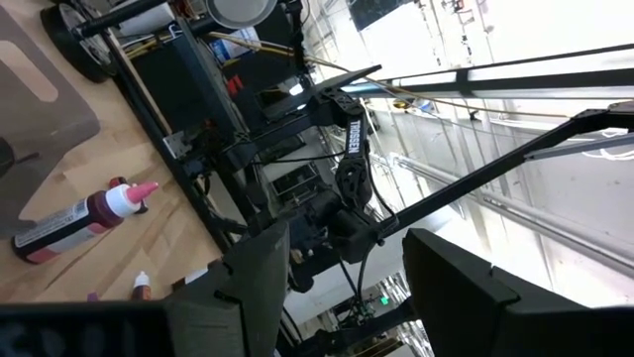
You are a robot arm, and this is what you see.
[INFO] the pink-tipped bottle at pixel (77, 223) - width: 33 mm.
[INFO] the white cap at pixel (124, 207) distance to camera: 285 mm.
